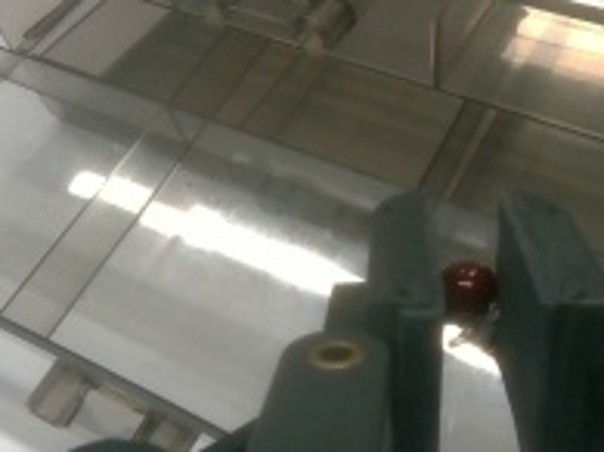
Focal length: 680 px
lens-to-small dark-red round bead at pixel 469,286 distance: 9.5 cm
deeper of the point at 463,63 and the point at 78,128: The point at 78,128
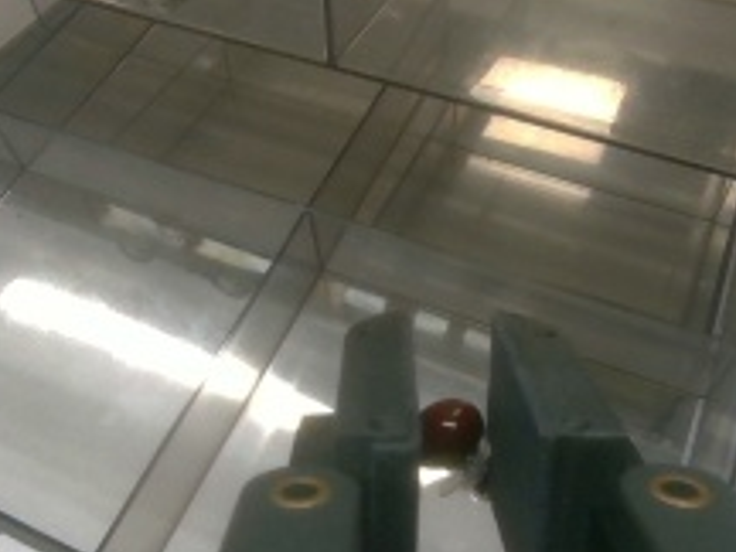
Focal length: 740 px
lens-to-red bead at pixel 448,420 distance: 9.7 cm
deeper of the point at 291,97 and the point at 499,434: The point at 291,97
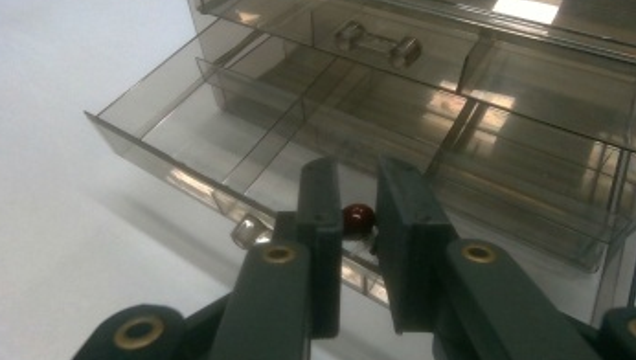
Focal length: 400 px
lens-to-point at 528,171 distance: 22.2 cm
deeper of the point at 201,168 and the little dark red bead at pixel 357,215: The point at 201,168
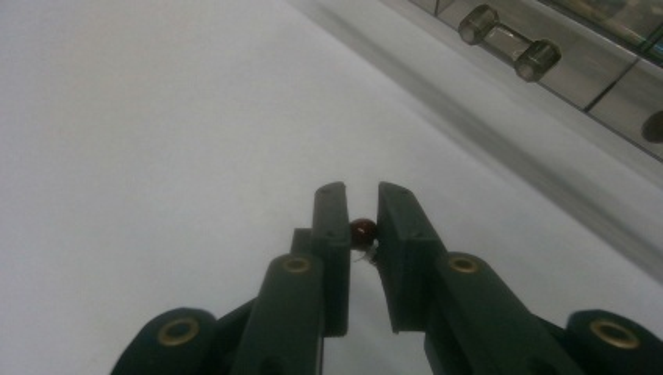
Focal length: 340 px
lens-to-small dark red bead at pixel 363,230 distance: 9.8 cm
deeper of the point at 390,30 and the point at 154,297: The point at 390,30
